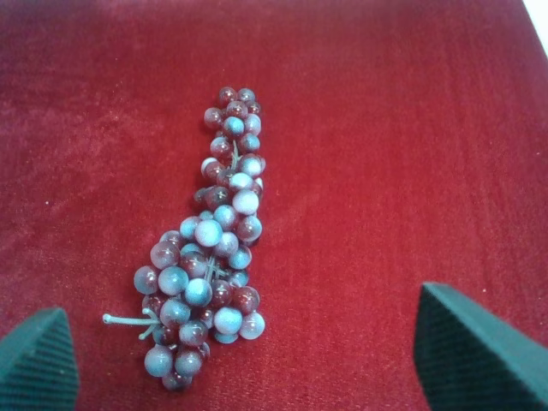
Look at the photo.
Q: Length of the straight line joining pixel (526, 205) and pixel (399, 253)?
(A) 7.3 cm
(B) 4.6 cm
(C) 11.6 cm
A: (C)
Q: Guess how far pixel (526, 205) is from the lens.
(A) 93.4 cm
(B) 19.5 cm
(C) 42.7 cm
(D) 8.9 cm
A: (C)
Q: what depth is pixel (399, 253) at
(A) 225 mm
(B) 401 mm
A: (B)
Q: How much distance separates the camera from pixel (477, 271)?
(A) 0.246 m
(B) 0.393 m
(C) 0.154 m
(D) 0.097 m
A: (B)
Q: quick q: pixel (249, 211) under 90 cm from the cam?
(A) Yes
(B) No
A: (A)
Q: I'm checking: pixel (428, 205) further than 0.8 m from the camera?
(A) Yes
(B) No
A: (B)
